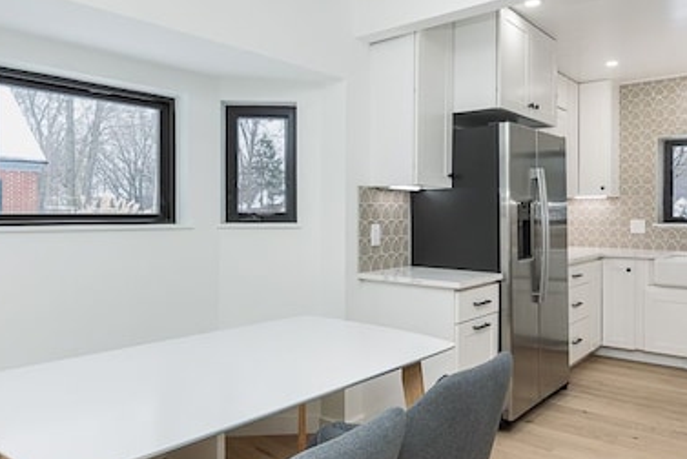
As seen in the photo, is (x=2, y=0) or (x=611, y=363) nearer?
(x=2, y=0)

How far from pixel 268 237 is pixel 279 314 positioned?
1.47ft

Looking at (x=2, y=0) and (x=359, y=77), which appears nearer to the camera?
(x=2, y=0)

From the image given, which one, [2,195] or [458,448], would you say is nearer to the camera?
[458,448]

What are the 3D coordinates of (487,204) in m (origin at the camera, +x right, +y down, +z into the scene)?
(0.84, -0.14, 3.28)

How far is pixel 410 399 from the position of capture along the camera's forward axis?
2.21 metres

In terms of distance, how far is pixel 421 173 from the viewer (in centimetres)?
326

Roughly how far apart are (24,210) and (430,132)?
2.09 m

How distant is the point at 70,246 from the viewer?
2.73 meters

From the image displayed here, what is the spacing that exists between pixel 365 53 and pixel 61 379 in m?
2.40

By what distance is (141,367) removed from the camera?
75.3 inches

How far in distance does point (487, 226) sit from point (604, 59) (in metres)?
1.99

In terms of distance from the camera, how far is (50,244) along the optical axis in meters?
2.66

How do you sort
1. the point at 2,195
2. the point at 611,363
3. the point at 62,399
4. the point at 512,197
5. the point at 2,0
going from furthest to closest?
the point at 611,363
the point at 512,197
the point at 2,195
the point at 2,0
the point at 62,399

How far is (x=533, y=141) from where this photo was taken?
3.45 metres

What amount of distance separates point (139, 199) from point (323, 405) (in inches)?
60.6

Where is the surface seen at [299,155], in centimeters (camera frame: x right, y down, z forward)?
(-25, -43, 341)

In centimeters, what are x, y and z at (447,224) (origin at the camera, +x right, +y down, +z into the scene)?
(64, -3, 348)

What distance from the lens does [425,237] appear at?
3622 millimetres

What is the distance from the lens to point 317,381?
5.76 ft

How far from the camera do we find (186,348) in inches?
84.0

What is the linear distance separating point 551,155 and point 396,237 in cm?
114

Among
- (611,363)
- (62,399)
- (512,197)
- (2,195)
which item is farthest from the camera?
(611,363)
